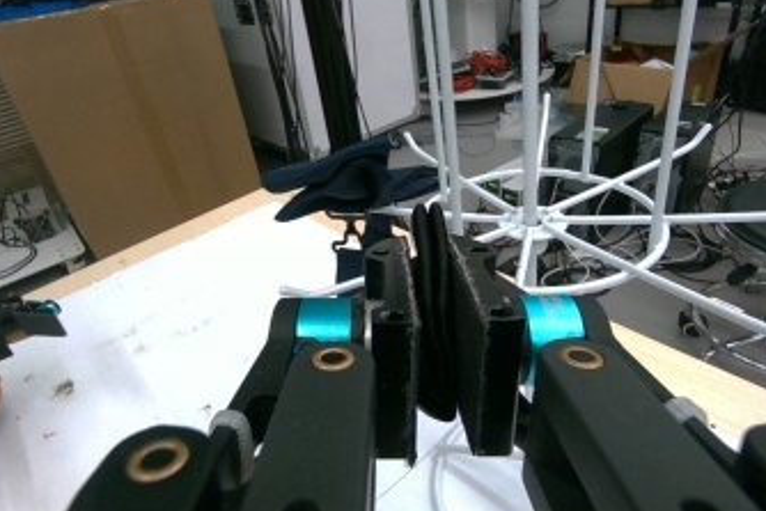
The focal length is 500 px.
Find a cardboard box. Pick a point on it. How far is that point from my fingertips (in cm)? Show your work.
Where the fingertips would meet: pixel (414, 289), depth ≈ 11.2 cm
Cardboard box: pixel (111, 69), depth ≈ 172.4 cm
Forward = object depth - fingertip depth = 172.4 - 11.2 = 161.2 cm
Right of the fingertips ≈ -92.5 cm
Down from the fingertips ≈ -66.9 cm
Total distance = √(forward² + right² + down²) = √(161.2² + (-92.5)² + (-66.9)²) = 197.5 cm
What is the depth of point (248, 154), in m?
2.148
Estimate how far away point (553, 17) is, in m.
3.134
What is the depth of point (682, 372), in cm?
39.8
